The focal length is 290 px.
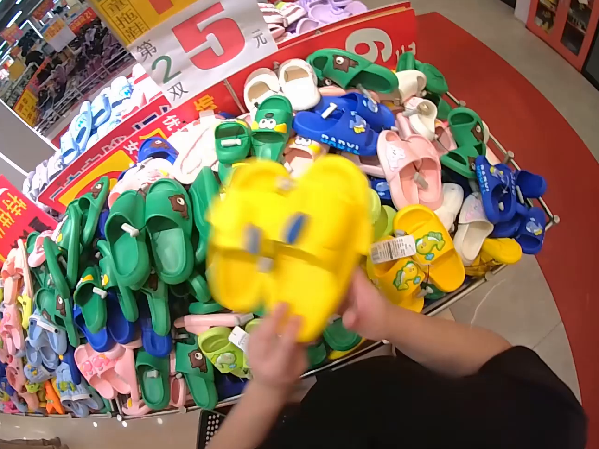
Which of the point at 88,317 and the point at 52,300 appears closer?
the point at 88,317

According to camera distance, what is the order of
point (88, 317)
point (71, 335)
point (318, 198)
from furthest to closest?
point (71, 335) > point (88, 317) > point (318, 198)

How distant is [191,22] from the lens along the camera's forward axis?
1.540 ft

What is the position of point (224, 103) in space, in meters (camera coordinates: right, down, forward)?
(-0.226, -0.365, 0.786)

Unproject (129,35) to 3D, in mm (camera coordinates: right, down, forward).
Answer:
(-361, -400, 424)

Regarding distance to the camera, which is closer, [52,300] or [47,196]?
[52,300]

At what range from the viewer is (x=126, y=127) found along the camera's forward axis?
2.266 feet

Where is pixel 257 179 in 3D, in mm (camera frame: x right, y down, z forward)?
(-59, -64, 397)

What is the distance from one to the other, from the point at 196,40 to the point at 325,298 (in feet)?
1.937

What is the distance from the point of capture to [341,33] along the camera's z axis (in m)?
0.716

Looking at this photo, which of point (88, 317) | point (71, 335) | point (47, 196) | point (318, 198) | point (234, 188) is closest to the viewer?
point (318, 198)

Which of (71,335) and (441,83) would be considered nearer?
(71,335)

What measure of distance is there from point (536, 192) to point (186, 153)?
96.2 centimetres

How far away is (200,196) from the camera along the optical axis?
575mm

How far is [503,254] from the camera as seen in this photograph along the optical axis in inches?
21.48

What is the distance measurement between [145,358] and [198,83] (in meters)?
0.707

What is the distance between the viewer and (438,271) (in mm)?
546

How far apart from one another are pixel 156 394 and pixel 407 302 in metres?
0.672

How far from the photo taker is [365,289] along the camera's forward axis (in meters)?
0.327

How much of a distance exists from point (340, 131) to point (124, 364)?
31.12 inches

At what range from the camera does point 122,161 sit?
2.473ft

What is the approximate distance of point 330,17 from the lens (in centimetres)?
75.4

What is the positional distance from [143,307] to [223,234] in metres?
0.388
